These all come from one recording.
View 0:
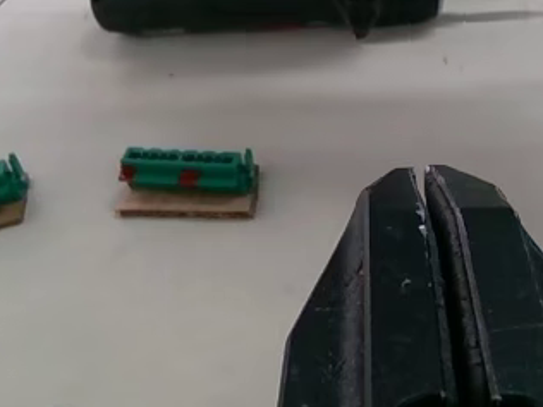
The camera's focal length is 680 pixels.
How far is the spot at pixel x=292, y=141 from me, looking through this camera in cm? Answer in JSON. {"result_cm": 27.0}
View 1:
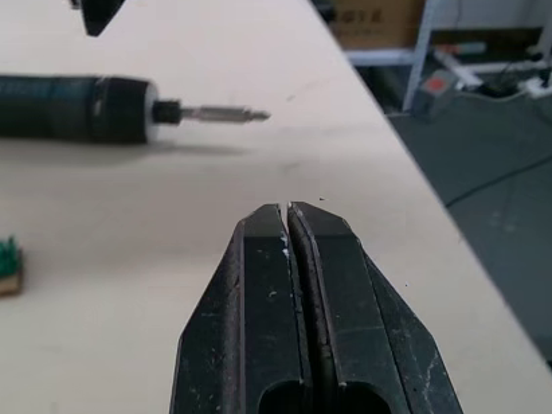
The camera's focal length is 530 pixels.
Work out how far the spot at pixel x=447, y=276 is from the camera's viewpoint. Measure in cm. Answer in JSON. {"result_cm": 25.1}
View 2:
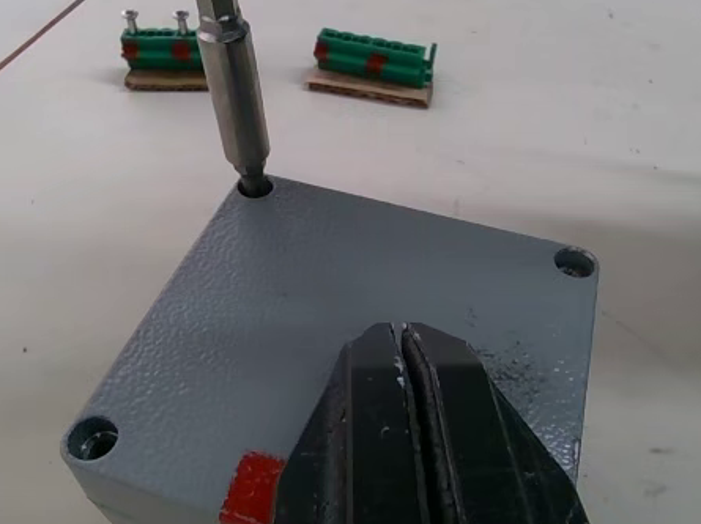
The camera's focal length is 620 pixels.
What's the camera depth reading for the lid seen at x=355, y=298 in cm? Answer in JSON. {"result_cm": 11.5}
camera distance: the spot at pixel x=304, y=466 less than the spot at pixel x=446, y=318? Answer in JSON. {"result": true}
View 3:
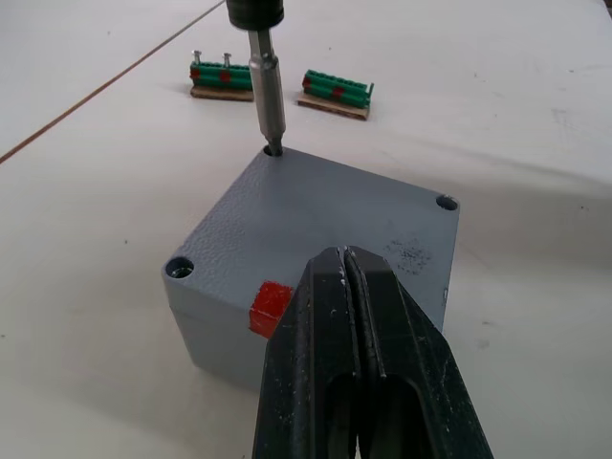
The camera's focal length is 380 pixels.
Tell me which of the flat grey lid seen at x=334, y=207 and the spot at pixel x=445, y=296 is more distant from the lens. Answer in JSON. {"result": "flat grey lid seen at x=334, y=207"}
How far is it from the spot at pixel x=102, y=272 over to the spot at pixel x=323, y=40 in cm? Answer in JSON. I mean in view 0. {"result_cm": 15.4}
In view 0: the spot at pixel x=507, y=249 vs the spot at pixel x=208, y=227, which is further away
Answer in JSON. {"result": "spot at pixel x=208, y=227"}
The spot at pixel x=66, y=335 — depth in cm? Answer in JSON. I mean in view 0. {"result_cm": 21.7}
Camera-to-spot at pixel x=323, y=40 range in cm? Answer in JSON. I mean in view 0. {"result_cm": 32.0}
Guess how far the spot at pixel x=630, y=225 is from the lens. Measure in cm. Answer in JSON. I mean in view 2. {"result_cm": 21.2}
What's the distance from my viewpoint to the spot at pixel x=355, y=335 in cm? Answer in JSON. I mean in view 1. {"result_cm": 6.5}
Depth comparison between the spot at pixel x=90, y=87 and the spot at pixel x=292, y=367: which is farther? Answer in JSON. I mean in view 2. {"result": "spot at pixel x=90, y=87"}
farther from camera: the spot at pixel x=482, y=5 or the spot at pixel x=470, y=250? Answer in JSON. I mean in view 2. {"result": "spot at pixel x=482, y=5"}
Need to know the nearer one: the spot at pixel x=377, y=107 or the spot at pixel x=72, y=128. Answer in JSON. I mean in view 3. {"result": "spot at pixel x=72, y=128"}
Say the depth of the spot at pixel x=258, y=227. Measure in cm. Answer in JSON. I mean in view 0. {"result_cm": 24.0}
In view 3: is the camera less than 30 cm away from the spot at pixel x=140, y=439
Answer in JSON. {"result": true}
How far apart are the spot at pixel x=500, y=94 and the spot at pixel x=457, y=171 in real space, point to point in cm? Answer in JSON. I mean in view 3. {"result_cm": 11.7}
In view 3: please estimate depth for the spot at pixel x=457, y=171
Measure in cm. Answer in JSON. {"result_cm": 23.3}
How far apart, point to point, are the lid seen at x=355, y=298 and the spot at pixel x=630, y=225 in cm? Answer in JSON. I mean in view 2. {"result_cm": 13.7}
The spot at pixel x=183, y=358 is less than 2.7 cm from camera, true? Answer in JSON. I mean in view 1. {"result": false}
